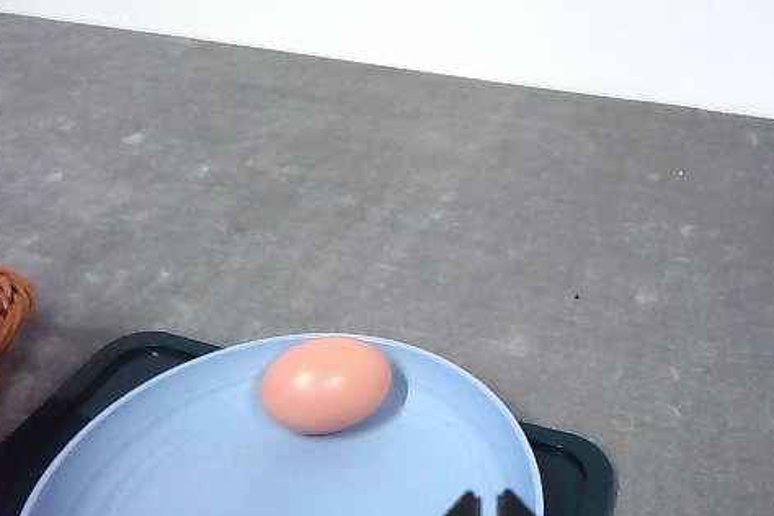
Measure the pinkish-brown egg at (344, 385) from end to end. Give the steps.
Real size ≈ 5.7 cm
Edge pixels: (260, 385), (391, 385)
Apparent size = 391 - 260 = 131 px
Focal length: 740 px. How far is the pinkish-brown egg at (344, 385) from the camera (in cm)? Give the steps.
Depth = focal length × real size / apparent size = 740 × 5.7 / 131 = 32.2 cm
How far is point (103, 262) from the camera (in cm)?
45.3
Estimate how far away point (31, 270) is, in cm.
44.6
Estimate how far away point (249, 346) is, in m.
0.353
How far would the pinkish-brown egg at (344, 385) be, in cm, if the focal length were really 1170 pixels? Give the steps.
Depth = focal length × real size / apparent size = 1170 × 5.7 / 131 = 50.9 cm
